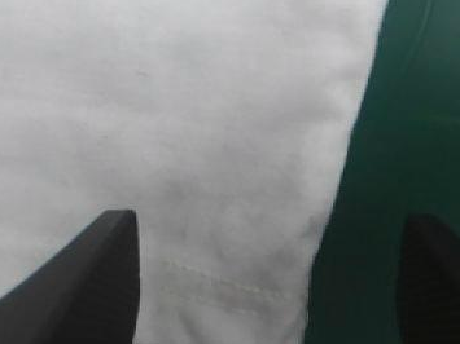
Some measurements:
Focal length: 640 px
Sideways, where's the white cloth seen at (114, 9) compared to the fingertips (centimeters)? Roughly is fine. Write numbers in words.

Left: three centimetres.

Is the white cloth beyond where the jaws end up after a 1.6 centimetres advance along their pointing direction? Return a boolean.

True

